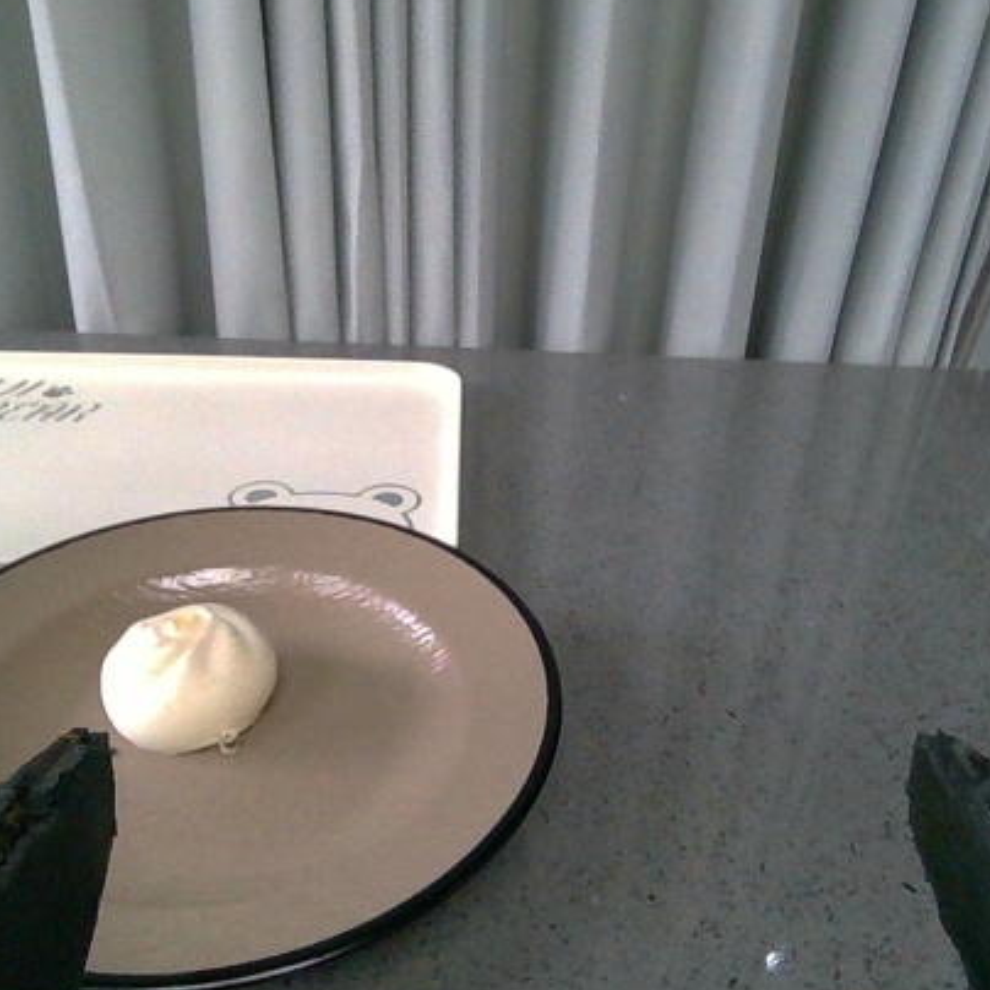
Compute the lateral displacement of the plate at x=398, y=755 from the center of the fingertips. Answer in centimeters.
left: 1.3

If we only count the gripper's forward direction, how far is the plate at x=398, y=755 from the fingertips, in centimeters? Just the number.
16.1

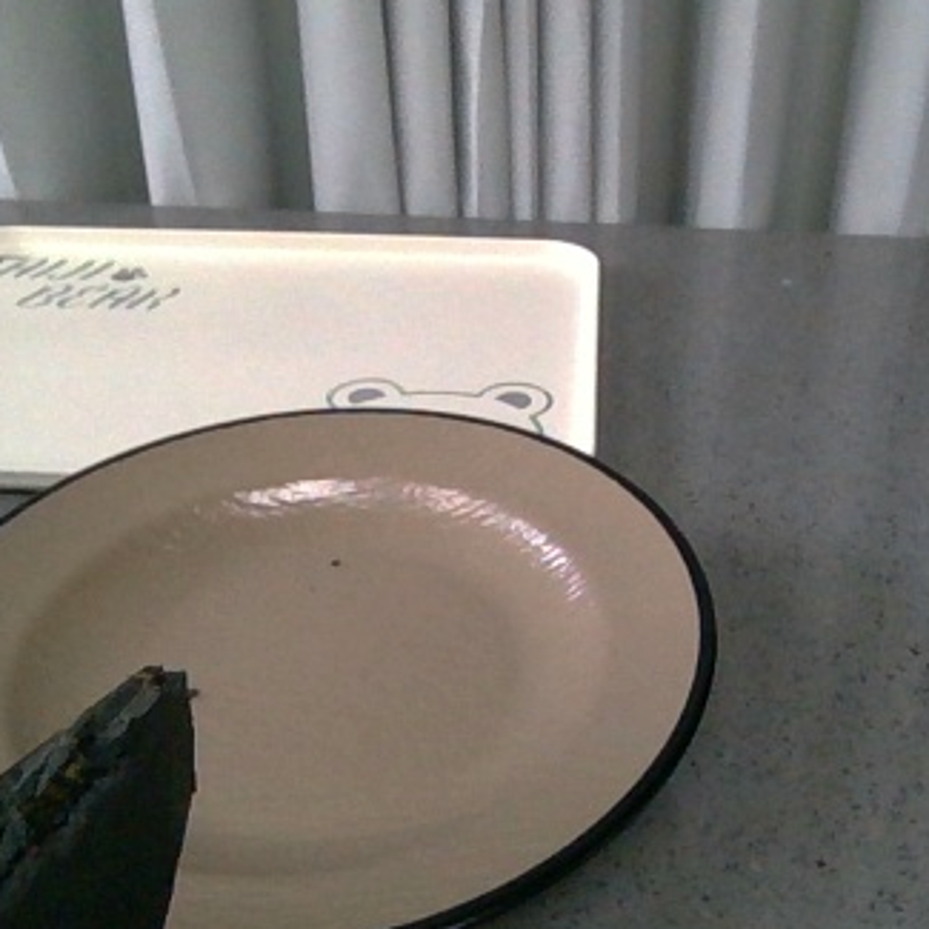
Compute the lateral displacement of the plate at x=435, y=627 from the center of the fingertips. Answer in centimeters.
left: 4.0

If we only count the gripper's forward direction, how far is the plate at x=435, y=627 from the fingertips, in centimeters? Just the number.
19.3

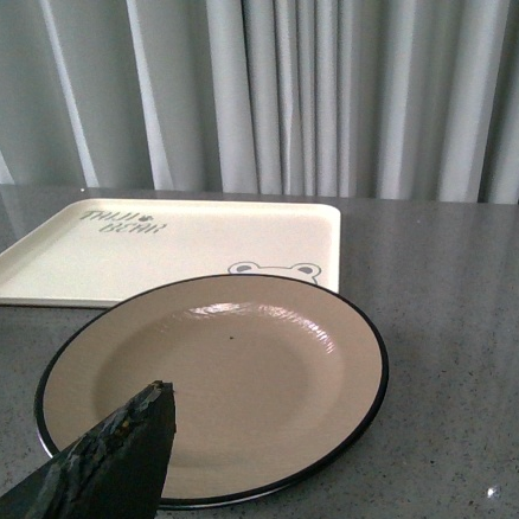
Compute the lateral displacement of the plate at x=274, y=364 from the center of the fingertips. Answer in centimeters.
left: 4.0

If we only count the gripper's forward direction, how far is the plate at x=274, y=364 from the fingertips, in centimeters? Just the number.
19.4

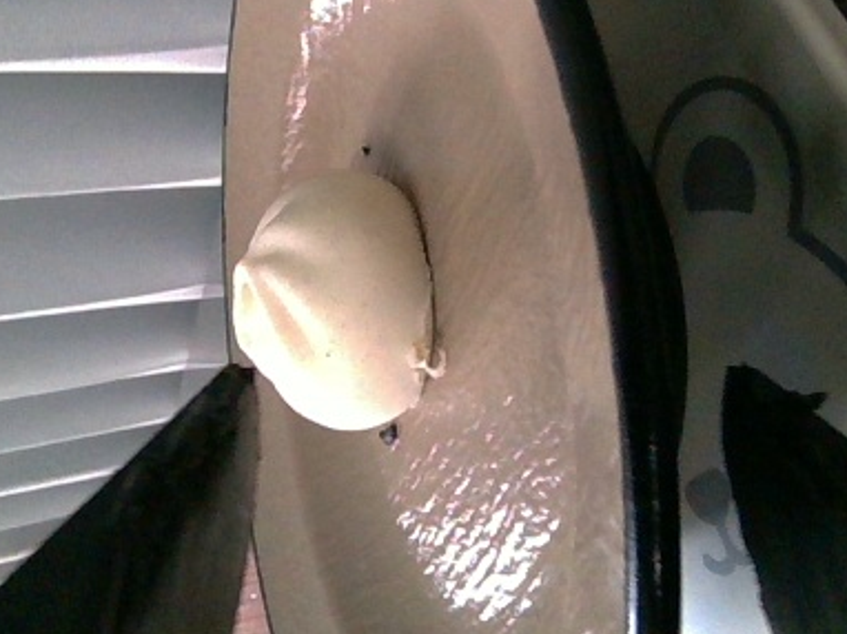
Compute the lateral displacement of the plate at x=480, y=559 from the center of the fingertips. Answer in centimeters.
right: 0.7

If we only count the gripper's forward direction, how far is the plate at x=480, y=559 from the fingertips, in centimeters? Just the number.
3.5

